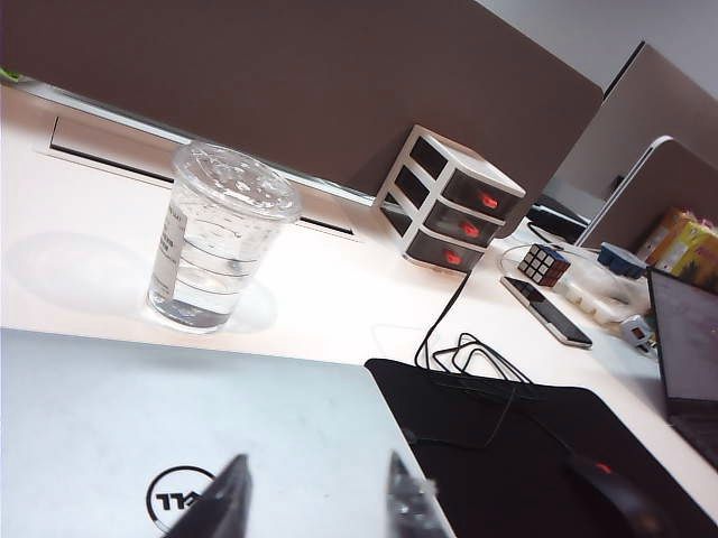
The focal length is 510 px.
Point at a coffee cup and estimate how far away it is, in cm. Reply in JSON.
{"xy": [219, 249], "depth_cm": 34.0}
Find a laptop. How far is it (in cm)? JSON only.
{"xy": [168, 450], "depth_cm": 26.9}
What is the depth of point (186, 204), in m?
0.32
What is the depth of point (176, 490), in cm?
25.2
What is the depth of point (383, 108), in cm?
75.9
